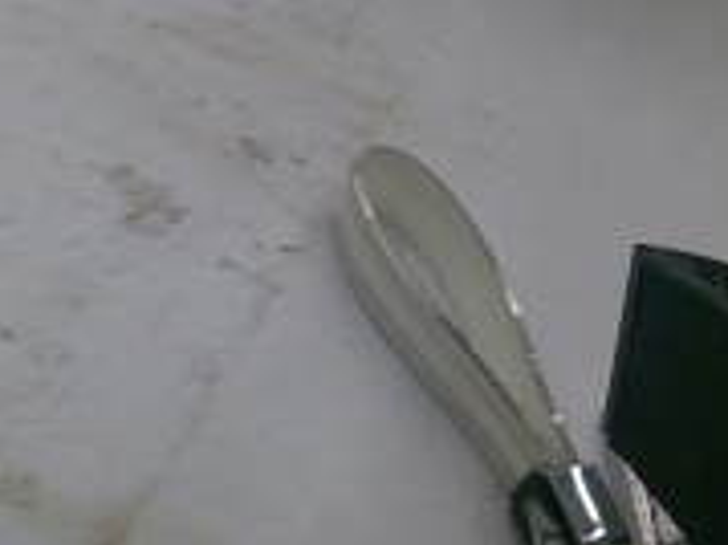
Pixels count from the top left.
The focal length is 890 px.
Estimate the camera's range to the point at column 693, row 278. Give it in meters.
0.101m

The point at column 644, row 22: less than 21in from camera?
Yes

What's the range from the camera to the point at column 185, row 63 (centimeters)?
21.9cm

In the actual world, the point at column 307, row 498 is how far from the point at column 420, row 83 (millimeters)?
122mm

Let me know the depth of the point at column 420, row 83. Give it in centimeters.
23.3cm

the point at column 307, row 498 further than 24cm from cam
No

